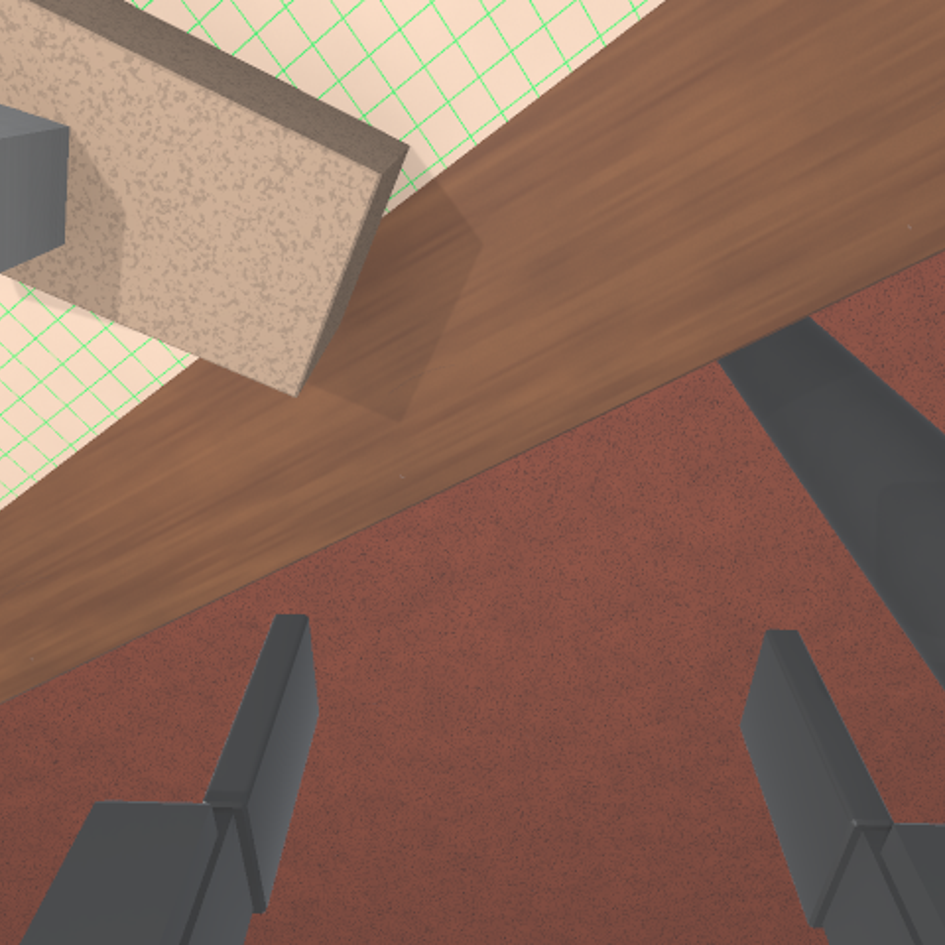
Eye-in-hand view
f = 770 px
Relative to where the jaws point in the wrist view, the box at 172,174 is 7 cm up.
Projected onto the approach axis, the distance from the fingertips to the box at 172,174 comes to 11 cm.
Relative to my fingers, the box at 172,174 is on my left.
